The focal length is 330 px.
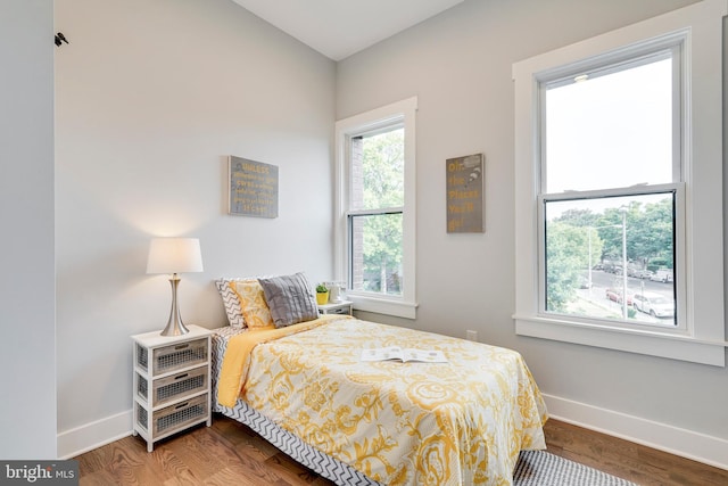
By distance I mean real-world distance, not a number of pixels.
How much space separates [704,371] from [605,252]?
2.67 ft

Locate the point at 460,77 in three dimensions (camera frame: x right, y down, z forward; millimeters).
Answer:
(803, -1377, 2760)

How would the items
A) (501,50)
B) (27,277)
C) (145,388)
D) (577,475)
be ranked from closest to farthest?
1. (27,277)
2. (577,475)
3. (145,388)
4. (501,50)

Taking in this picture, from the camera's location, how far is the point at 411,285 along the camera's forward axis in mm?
3041

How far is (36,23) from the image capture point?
816mm

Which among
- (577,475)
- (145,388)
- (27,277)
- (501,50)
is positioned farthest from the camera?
(501,50)

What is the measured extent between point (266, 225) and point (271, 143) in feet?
2.46

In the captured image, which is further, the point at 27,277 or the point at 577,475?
the point at 577,475

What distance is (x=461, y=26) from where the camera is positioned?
2.76 meters

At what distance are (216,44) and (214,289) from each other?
76.6 inches

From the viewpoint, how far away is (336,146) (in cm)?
363

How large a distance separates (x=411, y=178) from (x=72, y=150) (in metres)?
2.42

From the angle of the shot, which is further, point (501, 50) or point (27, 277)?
point (501, 50)

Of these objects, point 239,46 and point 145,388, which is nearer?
point 145,388

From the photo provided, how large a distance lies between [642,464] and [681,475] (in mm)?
165

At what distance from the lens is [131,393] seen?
7.14 ft

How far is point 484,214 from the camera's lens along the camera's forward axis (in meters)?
2.63

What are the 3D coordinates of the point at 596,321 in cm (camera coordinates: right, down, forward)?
(156, 53, 222)

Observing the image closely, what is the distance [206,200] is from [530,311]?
258cm

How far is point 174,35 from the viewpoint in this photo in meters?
2.40

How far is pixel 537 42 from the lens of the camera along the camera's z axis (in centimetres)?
240

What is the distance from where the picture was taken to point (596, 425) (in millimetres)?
2174

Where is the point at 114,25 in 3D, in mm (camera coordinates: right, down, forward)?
(-1598, -1391, 2115)
